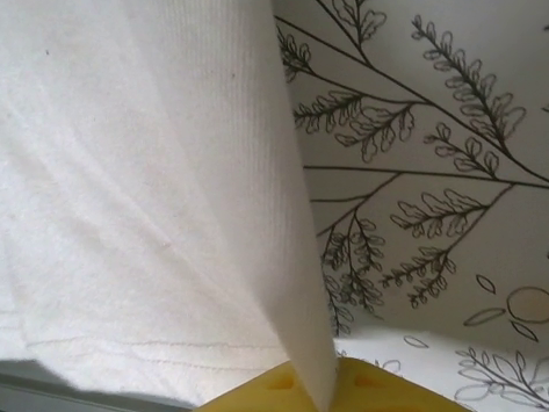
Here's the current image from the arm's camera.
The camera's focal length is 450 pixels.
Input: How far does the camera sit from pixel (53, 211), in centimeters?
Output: About 12.3 cm from the camera.
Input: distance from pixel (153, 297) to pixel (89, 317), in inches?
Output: Looks like 1.1 in.
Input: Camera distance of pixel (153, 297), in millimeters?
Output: Around 119 mm.
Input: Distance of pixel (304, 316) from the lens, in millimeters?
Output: 84 mm.
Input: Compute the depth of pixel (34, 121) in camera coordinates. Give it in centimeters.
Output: 11.4 cm, roughly.
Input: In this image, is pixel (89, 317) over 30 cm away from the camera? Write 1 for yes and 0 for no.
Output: 0
